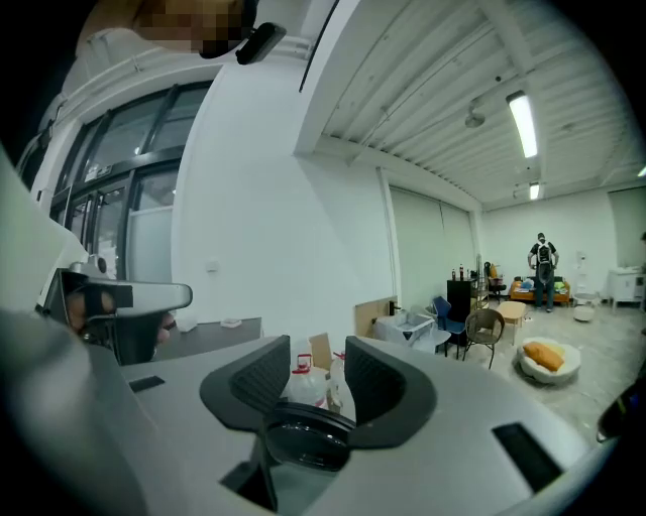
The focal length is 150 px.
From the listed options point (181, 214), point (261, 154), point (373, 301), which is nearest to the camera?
point (181, 214)

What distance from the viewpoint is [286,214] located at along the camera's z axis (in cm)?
131.5

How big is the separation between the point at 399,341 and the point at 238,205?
1827mm

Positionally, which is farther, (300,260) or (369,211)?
(369,211)

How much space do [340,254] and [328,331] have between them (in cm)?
75.5

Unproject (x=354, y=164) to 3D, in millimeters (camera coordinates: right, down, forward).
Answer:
(411, -1129, 1612)

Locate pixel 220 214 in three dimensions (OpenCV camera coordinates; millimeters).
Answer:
(-829, -388, 1124)

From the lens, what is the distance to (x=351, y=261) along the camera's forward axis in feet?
4.991

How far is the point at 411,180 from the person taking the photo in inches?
75.27

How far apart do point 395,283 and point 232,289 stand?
168.8 centimetres

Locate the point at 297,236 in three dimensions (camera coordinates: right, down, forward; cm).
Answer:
(-20.0, -21.4, 134.1)

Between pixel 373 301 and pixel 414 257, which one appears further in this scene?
pixel 414 257

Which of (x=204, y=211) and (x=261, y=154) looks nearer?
(x=204, y=211)

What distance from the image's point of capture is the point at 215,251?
110.7 cm

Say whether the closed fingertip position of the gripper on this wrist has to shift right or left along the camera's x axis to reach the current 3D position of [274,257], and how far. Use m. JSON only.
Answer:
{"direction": "left", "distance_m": 0.380}

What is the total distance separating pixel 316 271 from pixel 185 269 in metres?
1.129

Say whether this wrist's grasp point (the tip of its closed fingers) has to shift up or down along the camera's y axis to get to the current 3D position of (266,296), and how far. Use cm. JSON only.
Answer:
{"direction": "down", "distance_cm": 25.3}

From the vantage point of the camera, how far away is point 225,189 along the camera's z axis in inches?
44.79

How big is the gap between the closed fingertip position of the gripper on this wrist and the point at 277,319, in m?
1.284

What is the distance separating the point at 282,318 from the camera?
1.264 m

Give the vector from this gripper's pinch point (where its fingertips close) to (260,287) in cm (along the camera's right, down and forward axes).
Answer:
(-48.2, 17.4, 111.2)

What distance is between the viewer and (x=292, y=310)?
1.297 metres

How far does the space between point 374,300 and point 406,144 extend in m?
1.921

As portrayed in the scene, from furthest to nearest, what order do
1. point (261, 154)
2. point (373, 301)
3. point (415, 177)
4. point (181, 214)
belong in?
point (415, 177) > point (373, 301) > point (261, 154) > point (181, 214)

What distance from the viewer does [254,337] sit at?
64.3cm

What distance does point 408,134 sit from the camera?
129.1cm

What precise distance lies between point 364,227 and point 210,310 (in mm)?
1672
